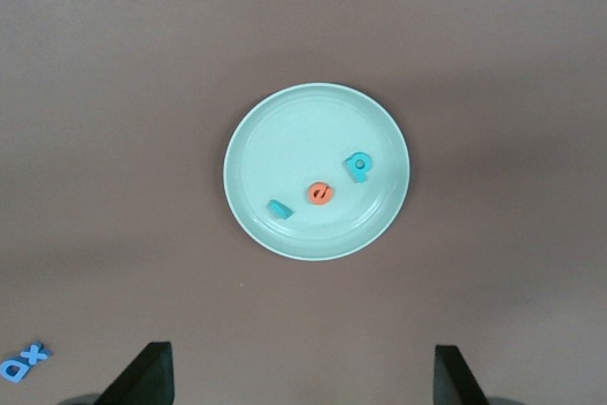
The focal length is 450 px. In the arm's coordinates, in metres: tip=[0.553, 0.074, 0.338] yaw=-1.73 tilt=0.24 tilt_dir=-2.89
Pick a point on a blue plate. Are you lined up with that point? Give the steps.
Blue plate: at (317, 157)
Spot straight below the gripper: (293, 146)
Error right in the picture ≈ 0.026 m
Error up in the picture ≈ -0.013 m
Picture right, in the arm's axes = (cos(yaw), sin(yaw)) = (cos(-1.73), sin(-1.73)) = (-0.159, -0.987)
Picture up, in the arm's axes = (-sin(yaw), cos(yaw)) = (0.987, -0.159)
Move = error right × picture right + error up × picture up = 0.026 × (-0.159, -0.987) + (-0.013) × (0.987, -0.159) = (-0.017, -0.024) m
New position = tip + move = (0.553, 0.074) + (-0.017, -0.024) = (0.536, 0.050) m
Distance to move = √((-0.017)² + (-0.024)²) = 0.029 m
Lined up (within 0.02 m)? 0.029 ≥ 0.02, so no
